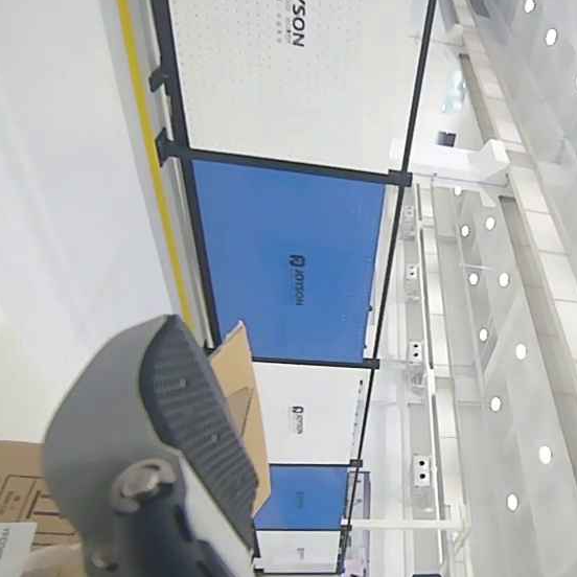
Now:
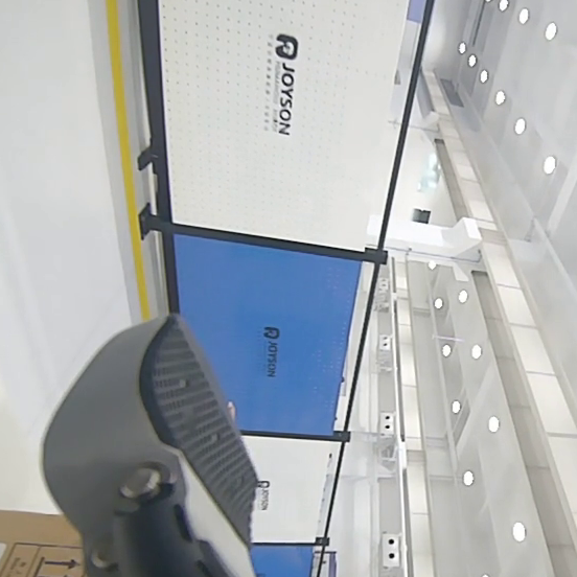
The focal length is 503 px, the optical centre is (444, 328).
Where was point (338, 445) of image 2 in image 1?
[367, 373]
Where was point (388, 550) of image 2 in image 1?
[419, 471]
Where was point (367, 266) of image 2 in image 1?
[391, 189]
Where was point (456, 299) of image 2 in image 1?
[483, 226]
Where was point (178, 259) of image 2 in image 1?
[199, 187]
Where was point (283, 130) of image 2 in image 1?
[298, 41]
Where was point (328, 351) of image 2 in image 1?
[353, 280]
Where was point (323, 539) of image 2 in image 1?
[356, 461]
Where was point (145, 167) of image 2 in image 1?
[158, 89]
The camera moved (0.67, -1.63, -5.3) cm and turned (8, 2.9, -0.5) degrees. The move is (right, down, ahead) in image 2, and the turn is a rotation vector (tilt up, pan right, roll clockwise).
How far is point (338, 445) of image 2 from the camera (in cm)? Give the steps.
Match in image 1: (367, 373)
Lens distortion: small
Corrected for the turn = (367, 373) rotated by (-8, -2.9, 0.5) degrees = (338, 445)
Shift in x = 338 − 338 = 0 px, too small to triangulate
Estimated depth ≈ 344.3 cm
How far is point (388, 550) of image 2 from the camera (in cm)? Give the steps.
Match in image 1: (419, 471)
Lens distortion: small
Corrected for the turn = (419, 471) rotated by (-8, -2.9, 0.5) degrees = (390, 551)
Shift in x = 390 − 388 = 2 px, too small to triangulate
Estimated depth ≈ 661.3 cm
